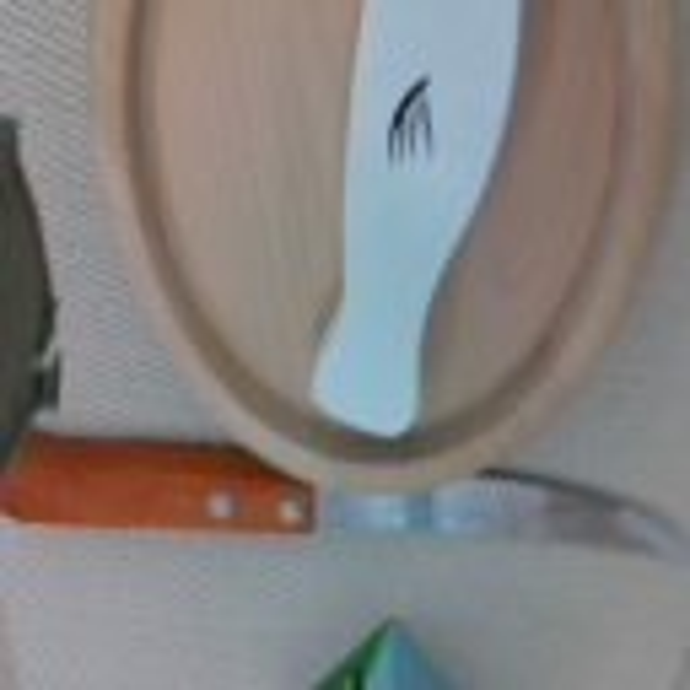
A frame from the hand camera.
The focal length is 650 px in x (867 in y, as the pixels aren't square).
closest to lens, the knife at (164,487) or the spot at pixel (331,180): The spot at pixel (331,180)
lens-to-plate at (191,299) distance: 0.160 m
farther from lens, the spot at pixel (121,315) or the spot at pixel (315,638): The spot at pixel (315,638)
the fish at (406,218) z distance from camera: 0.145 m
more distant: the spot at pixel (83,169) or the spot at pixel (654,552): The spot at pixel (654,552)
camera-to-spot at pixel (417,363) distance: 0.162 m
